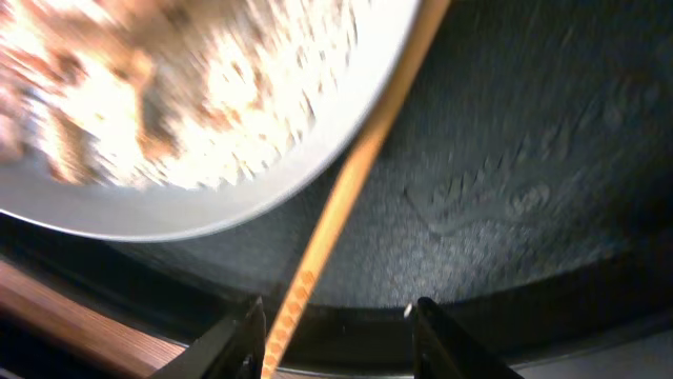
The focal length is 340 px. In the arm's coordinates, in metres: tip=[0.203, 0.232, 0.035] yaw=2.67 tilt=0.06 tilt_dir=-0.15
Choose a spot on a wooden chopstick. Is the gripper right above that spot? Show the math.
Wooden chopstick: pixel (353, 174)
Where the gripper would land: (339, 230)
Offset right in the picture: about 0.005 m
Offset up in the picture: about 0.027 m
Picture right, in the arm's axes = (cos(yaw), sin(yaw)) = (cos(2.67), sin(2.67)) = (-0.891, 0.454)
Picture up, in the arm's axes = (-sin(yaw), cos(yaw)) = (-0.454, -0.891)
Move = offset right * picture right + offset up * picture up = 0.005 * (-0.891, 0.454) + 0.027 * (-0.454, -0.891) = (-0.017, -0.022) m
Goal = tip + move = (0.203, 0.232) + (-0.017, -0.022) = (0.186, 0.210) m
Length of the move = sqrt((-0.017)^2 + (-0.022)^2) = 0.028 m
Lined up (within 0.02 m)? 0.028 >= 0.02, so no
